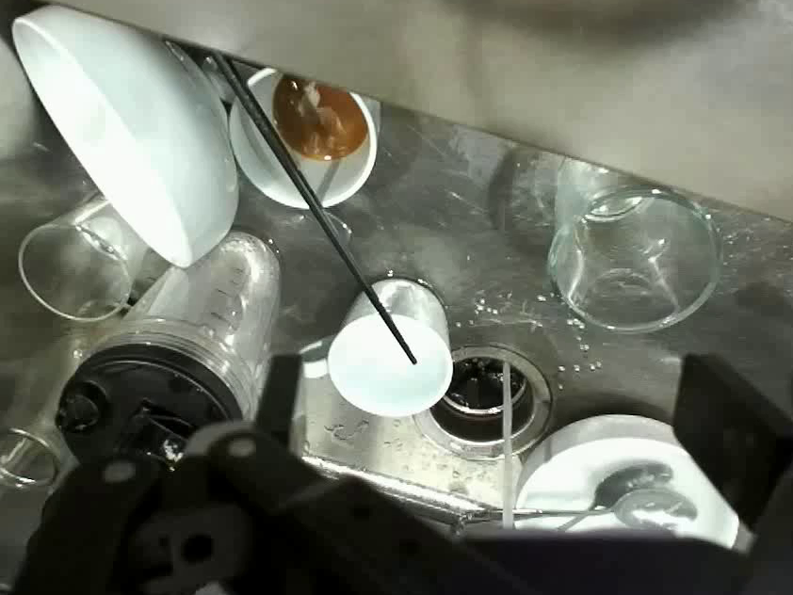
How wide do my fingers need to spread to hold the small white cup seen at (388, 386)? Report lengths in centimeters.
9 cm.
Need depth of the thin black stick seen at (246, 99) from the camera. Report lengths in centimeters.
39 cm.
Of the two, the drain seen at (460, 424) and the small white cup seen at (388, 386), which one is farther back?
The drain.
